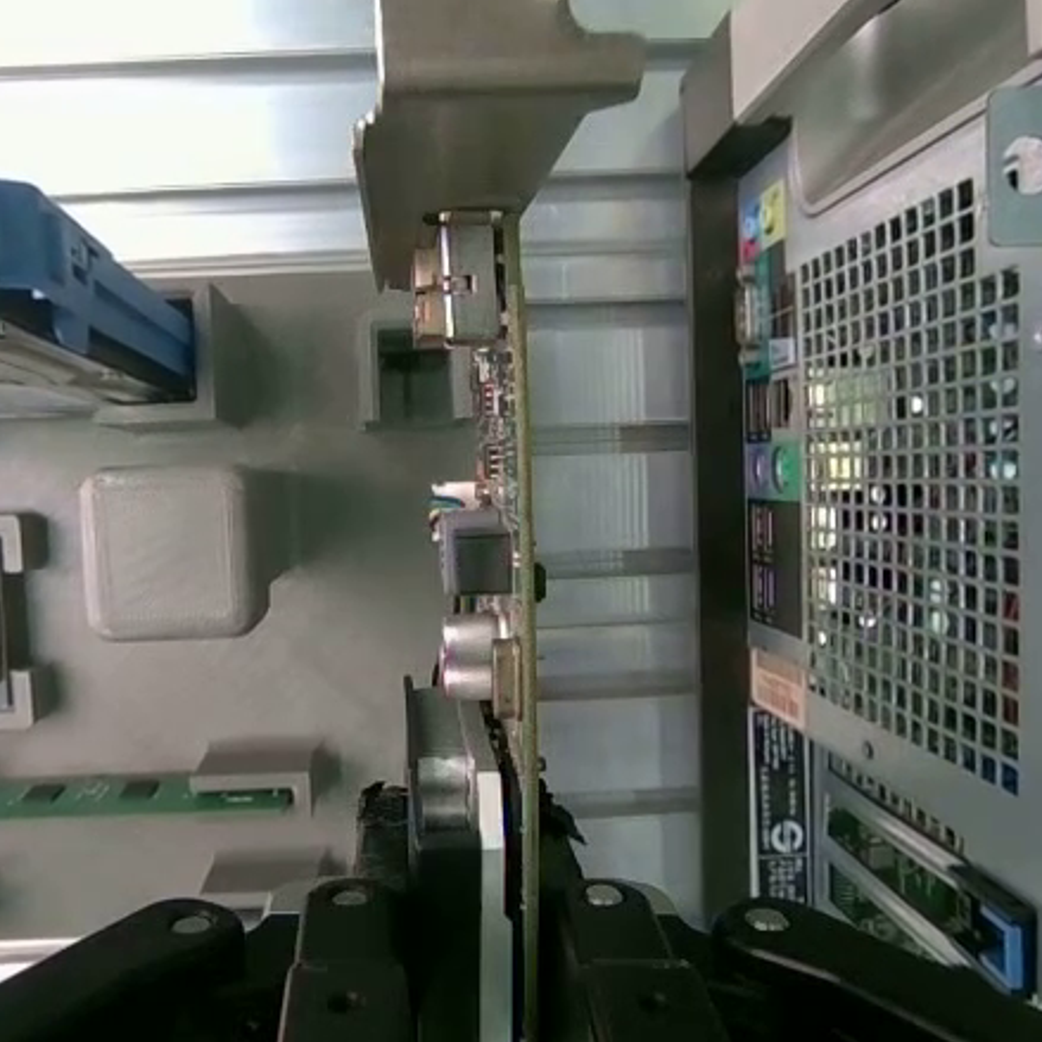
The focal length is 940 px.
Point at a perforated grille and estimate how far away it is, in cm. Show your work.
Pixel: (910, 331)
Edges: (910, 207), (910, 739)
Size in the image = 739 - 207 = 532 px
True size ≈ 11.1 cm
Distance from the camera = focal length · true size / size in the image = 940 · 11.1 / 532 = 19.6 cm
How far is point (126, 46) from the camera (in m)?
0.29
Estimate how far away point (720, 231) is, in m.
0.28
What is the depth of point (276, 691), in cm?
29.8
